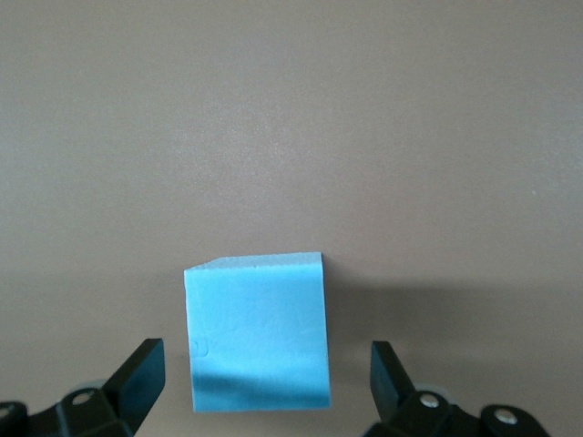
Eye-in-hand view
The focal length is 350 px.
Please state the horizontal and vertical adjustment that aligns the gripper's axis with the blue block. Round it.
Left: 1 centimetre, up: 2 centimetres.
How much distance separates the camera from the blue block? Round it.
15 centimetres.
